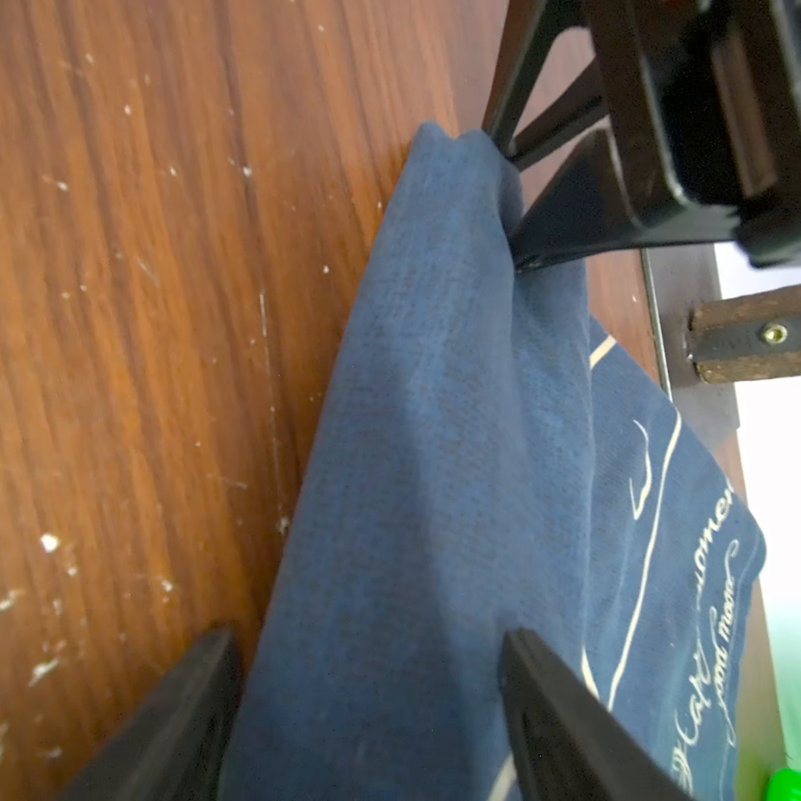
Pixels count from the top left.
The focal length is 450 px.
[request] How far must the fingertips go to be at the fabric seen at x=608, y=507?
[reply] Approximately 14.1 cm
